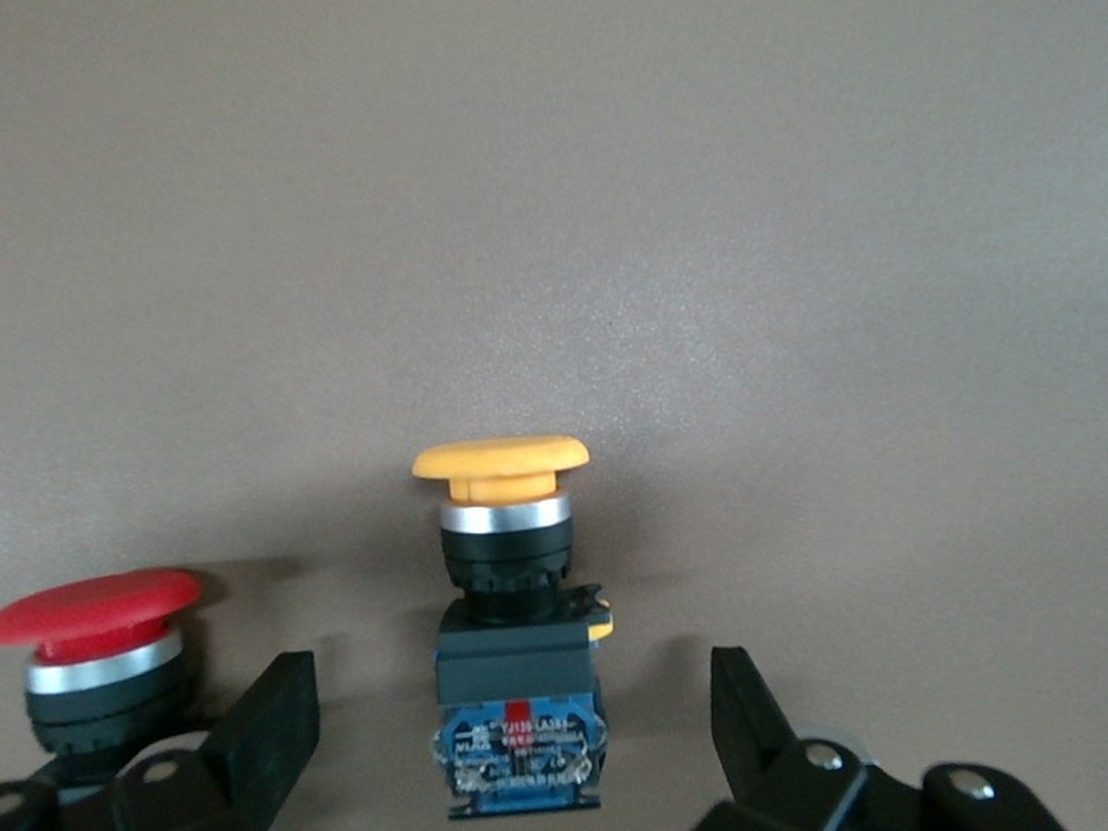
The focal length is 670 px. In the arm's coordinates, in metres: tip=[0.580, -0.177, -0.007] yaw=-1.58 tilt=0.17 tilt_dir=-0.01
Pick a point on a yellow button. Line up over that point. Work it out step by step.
Yellow button: pixel (508, 572)
Going straight down, the gripper lands at: (513, 662)
Error right in the image ≈ 0.000 m
Error up in the image ≈ 0.025 m
Image right, in the arm's axes = (cos(yaw), sin(yaw)) = (cos(-1.58), sin(-1.58)) = (-0.009, -1.000)
Image up, in the arm's axes = (-sin(yaw), cos(yaw)) = (1.000, -0.009)
Move = error right * image right + error up * image up = 0.000 * (-0.009, -1.000) + 0.025 * (1.000, -0.009) = (0.025, 0.000) m
Target = tip + move = (0.580, -0.177) + (0.025, 0.000) = (0.605, -0.177) m
Length of the move = sqrt(0.025^2 + 0.000^2) = 0.025 m
Lined up before the move (within 0.02 m)? 0.025 >= 0.02, so no
